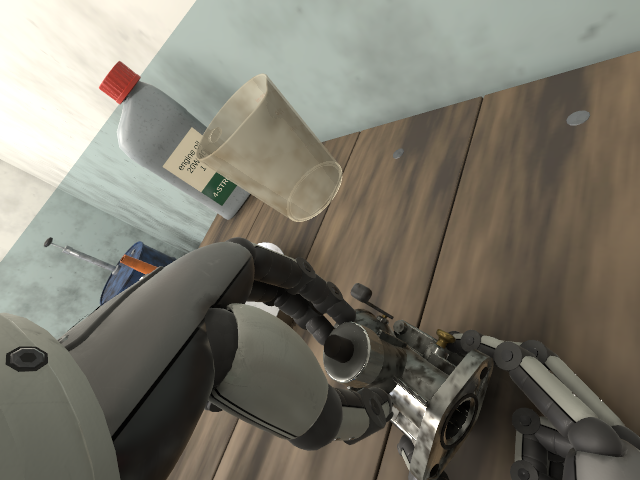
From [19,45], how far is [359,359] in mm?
865

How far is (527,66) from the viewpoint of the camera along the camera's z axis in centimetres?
28.8

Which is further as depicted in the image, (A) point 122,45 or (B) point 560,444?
(A) point 122,45

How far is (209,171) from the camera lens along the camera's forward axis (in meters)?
0.509

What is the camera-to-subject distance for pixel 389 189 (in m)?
0.338

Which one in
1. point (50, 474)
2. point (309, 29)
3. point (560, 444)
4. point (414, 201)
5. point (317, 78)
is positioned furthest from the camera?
point (317, 78)

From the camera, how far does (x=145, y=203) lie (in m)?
1.468

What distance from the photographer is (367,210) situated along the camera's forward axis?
1.129ft

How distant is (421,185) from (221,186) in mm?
346

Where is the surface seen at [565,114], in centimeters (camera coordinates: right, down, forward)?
(19.6, -10.0, 24.9)

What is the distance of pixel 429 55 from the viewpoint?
314 millimetres

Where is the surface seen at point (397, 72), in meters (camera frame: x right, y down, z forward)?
(0.086, -0.185, 0.345)

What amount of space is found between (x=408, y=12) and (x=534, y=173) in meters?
0.183

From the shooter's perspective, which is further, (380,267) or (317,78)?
(317,78)

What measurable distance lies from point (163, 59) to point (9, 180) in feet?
7.282

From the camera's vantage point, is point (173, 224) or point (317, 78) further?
point (173, 224)

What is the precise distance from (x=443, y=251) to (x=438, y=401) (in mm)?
148

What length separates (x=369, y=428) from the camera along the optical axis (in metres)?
0.106

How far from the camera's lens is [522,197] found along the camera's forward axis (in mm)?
238

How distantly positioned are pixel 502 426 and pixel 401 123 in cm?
32.1

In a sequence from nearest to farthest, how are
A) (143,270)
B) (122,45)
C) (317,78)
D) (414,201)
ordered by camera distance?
(414,201) → (317,78) → (143,270) → (122,45)

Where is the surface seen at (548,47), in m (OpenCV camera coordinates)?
(0.196, -0.165, 0.268)

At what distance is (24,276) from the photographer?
6.512 ft
